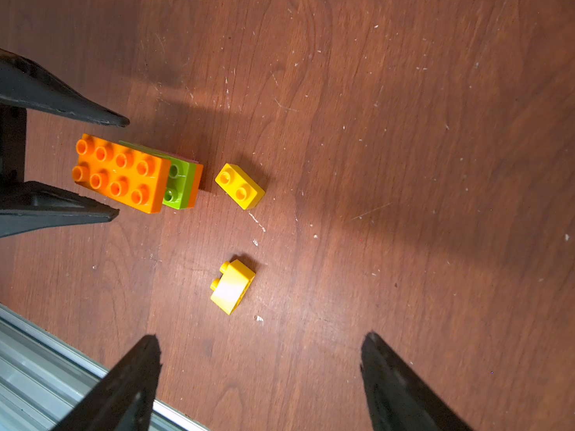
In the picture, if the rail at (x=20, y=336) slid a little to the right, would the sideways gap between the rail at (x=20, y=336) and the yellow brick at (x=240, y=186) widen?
No
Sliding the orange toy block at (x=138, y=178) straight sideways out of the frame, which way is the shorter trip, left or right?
Left
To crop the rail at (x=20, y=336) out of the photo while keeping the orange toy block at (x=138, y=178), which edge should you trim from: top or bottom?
Bottom
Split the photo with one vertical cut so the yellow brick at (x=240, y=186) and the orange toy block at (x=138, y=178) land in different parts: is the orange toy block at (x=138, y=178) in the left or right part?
Left
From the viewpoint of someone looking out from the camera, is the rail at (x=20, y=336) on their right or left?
Left
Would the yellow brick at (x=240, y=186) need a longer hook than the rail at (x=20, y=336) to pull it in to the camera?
No
